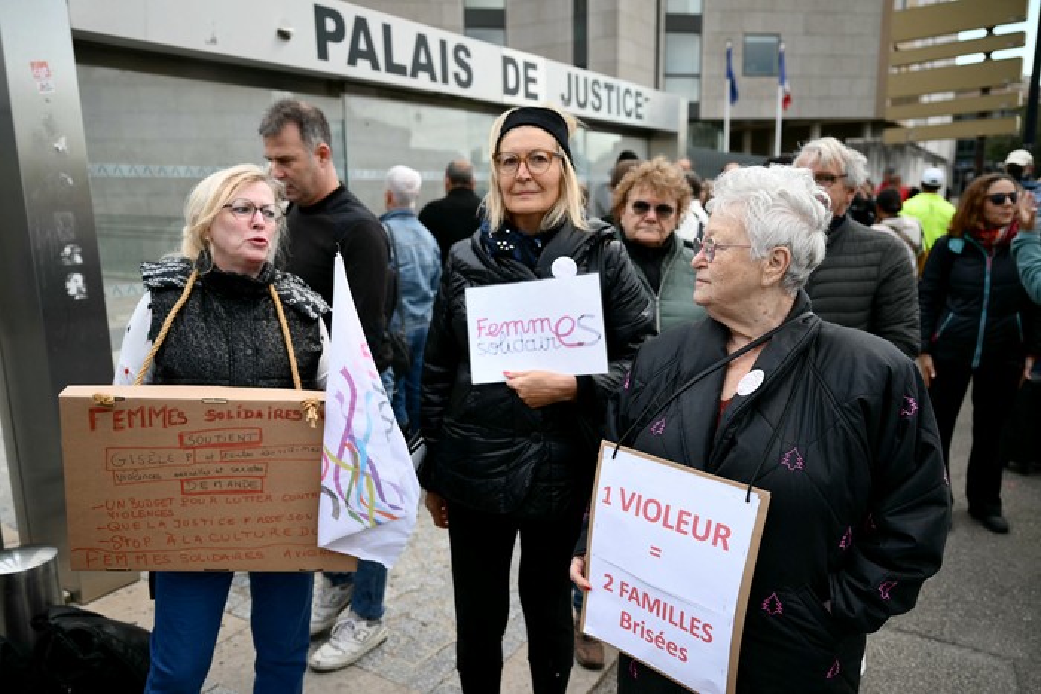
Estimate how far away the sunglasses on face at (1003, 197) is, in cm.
396.1
